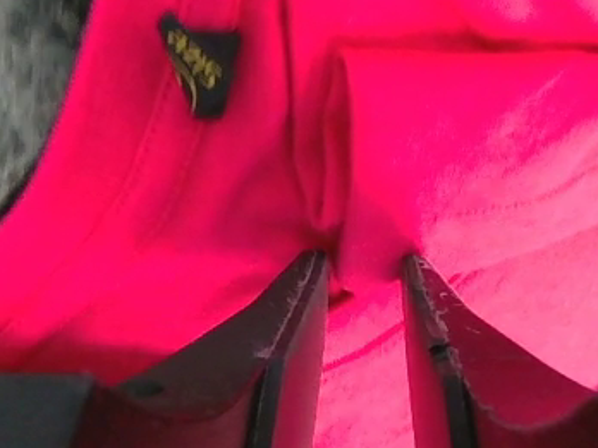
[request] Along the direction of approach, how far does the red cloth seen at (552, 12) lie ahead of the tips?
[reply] Roughly 2.8cm.
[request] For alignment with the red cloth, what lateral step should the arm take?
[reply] For the red cloth: 3.7cm right.
